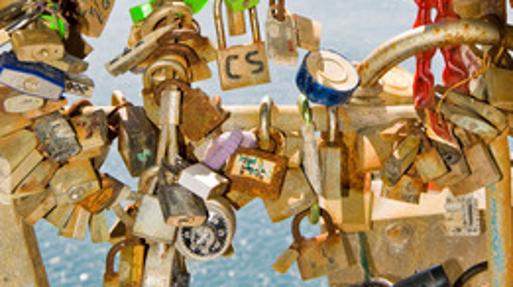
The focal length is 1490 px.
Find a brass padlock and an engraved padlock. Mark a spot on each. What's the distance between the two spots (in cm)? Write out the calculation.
Brass padlock: pixel (260, 162), depth ~ 106.4 cm
Engraved padlock: pixel (240, 56), depth ~ 104.9 cm
Difference in the image plane ~ 7.8 cm
Depth difference = 106.4 - 104.9 = 1.5 cm
Total distance = sqrt(difference in the image plane**2 + depth difference**2) = sqrt(7.8**2 + 1.5**2) = 7.9 cm
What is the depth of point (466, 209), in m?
1.13
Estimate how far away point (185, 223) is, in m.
1.05
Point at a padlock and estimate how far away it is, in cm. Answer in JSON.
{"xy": [280, 24], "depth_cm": 105.3}
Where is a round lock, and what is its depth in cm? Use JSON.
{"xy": [327, 77], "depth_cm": 103.2}
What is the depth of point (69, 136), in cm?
106.5
